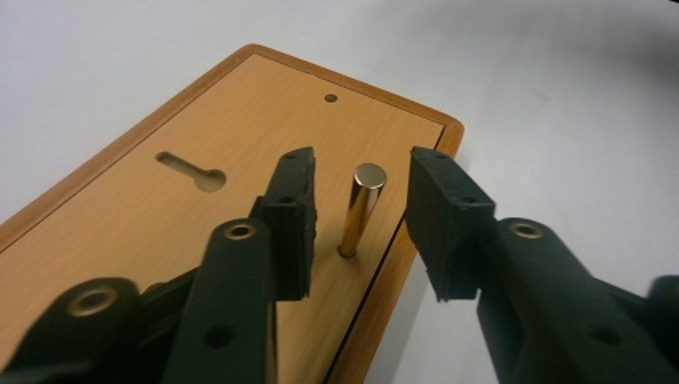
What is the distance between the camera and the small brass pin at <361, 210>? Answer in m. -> Estimated at 0.088 metres.
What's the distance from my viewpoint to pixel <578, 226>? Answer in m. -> The depth is 0.160 metres.
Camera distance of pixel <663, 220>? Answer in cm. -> Maybe 16.8 centimetres.
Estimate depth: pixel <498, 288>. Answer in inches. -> 2.4 inches.
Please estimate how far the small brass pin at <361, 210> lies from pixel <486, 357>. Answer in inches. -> 3.1 inches or so.
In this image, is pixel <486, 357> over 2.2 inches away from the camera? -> Yes
